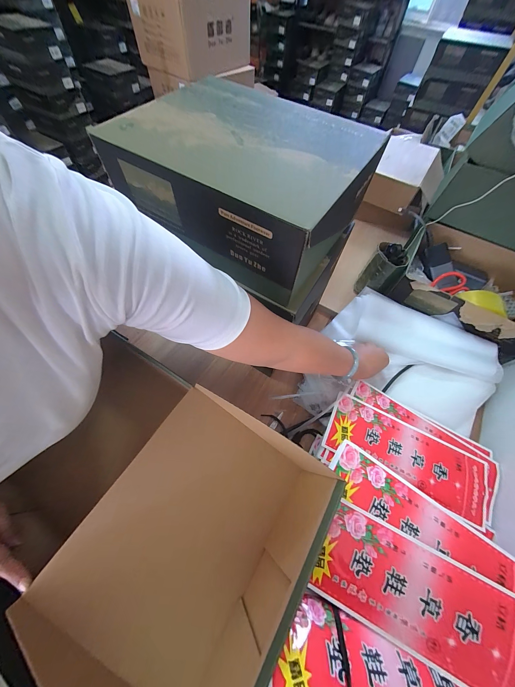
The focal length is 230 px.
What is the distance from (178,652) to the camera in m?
0.299

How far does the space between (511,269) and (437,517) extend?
698 mm

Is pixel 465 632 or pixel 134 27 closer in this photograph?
pixel 465 632

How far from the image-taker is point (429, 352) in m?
0.536

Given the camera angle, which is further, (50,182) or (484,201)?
(484,201)

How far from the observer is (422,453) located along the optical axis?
0.438 metres

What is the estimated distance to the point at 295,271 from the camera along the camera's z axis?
0.923 ft

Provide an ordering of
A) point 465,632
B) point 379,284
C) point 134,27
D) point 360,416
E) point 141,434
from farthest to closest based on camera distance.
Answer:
point 134,27, point 379,284, point 141,434, point 360,416, point 465,632

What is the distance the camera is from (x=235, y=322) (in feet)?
0.818

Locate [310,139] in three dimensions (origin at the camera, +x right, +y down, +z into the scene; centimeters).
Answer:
(6.8, -26.4, 29.8)

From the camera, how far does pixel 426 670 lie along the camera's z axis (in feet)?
0.902

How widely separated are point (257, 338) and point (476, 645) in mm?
454

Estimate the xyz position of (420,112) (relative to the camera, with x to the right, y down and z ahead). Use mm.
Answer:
(1010, -1433, 1431)

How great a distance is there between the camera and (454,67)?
1.292m

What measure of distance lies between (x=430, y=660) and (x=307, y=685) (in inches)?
6.46

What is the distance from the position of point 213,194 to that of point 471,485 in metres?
0.633

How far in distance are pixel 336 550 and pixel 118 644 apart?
301 millimetres

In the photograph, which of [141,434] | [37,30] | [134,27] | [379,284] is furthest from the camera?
[134,27]

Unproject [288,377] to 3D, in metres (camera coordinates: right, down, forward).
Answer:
(0.075, 0.083, 0.567)

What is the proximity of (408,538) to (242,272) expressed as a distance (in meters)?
0.438

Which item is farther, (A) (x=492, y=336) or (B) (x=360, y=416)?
(A) (x=492, y=336)

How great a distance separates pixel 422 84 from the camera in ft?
4.359

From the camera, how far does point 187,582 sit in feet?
1.122
